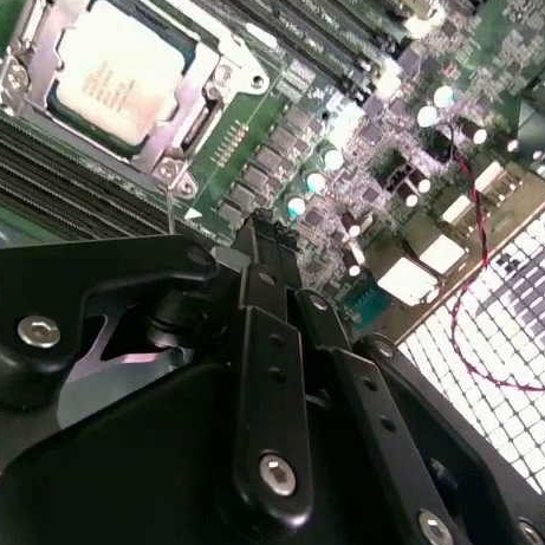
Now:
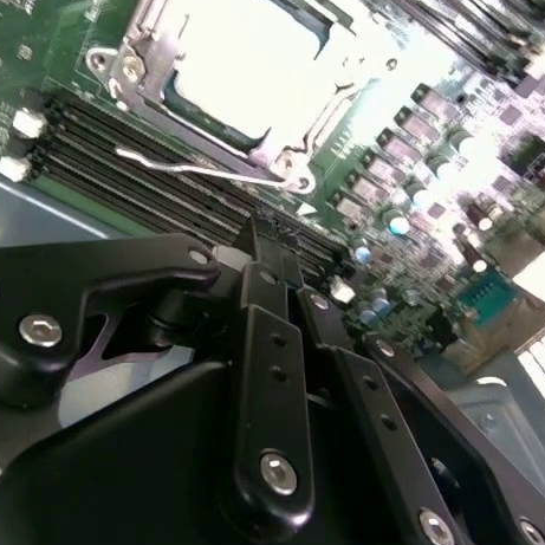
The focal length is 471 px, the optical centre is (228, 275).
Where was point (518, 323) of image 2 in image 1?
[391, 325]
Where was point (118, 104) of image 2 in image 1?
[7, 109]
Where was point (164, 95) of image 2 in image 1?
[48, 102]
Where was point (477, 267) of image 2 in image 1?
[351, 272]
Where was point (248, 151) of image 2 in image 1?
[131, 158]
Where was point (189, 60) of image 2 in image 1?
[68, 71]
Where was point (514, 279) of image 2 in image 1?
[379, 283]
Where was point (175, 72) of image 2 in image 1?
[56, 82]
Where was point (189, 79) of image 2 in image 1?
[70, 89]
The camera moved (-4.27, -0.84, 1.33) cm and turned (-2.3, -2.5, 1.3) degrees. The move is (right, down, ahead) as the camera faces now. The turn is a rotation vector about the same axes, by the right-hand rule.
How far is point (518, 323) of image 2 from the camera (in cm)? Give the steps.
Same point in image 1: (391, 325)
Lens distortion: small
With the camera's turn undone = (391, 325) rotated by (2.3, 2.5, -1.3) degrees = (415, 303)
Disparity in x = 415 - 518 = -103 px
Pixels from centre = 415 - 228 = 187 px
Depth = (focal length * move right - pixels from centre * move ahead) / disparity = (471 * (-4.27) - 187 * 1.33) / (-103) = (-2011.17 - 248.71) / (-103) = -2259.88 / (-103) = 21.9 cm
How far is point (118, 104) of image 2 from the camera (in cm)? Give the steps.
Same point in image 1: (7, 109)
Lens distortion: small
With the camera's turn undone = (7, 109) rotated by (2.3, 2.5, -1.3) degrees = (25, 96)
Disparity in x = 25 - 118 = -93 px
Pixels from centre = 25 - 228 = -203 px
Depth = (focal length * move right - pixels from centre * move ahead) / disparity = (471 * (-4.27) - (-203) * 1.33) / (-93) = (-2011.17 - (-269.99)) / (-93) = -1741.18 / (-93) = 18.7 cm
